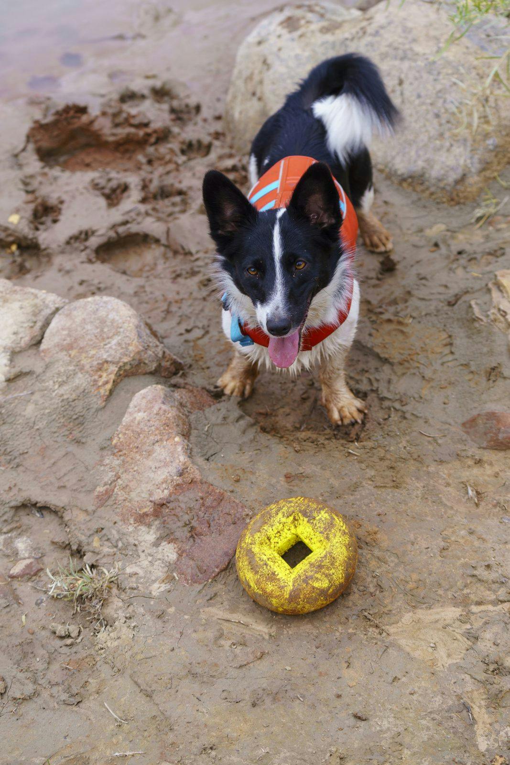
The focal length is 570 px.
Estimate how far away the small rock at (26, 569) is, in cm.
254.9
